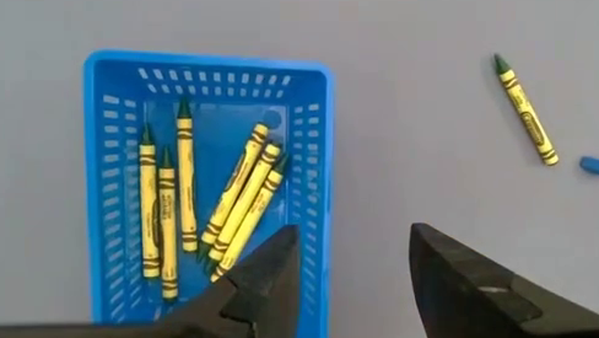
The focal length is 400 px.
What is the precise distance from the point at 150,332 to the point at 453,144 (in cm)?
26.8

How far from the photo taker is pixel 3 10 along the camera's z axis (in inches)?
8.77

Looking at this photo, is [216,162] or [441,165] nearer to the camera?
[216,162]

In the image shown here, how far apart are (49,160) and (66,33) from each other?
71 mm

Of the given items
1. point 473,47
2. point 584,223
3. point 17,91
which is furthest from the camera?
point 584,223

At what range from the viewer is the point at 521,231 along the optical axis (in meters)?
0.286

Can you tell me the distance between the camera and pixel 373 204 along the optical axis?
265mm

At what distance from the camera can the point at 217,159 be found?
0.245 metres

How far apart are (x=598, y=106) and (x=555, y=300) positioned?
11.85 inches

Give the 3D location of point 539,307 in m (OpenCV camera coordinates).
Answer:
(0.038, 0.022, 0.061)

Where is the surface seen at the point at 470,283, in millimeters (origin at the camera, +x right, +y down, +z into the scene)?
(31, 21, 71)

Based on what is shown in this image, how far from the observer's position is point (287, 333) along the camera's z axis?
0.082 metres

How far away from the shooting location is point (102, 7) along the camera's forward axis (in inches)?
9.09

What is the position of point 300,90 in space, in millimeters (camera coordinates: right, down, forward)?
(1, -43, 222)

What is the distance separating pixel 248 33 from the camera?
245mm

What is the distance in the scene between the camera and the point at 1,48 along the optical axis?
0.735ft

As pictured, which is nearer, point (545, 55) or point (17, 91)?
point (17, 91)

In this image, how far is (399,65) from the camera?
0.262 metres

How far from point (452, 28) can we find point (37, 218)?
283mm

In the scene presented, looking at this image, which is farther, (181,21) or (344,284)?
(344,284)

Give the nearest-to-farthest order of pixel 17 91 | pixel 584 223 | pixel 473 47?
1. pixel 17 91
2. pixel 473 47
3. pixel 584 223

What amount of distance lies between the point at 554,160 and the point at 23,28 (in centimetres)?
34.7

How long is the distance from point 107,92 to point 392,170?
0.568 feet
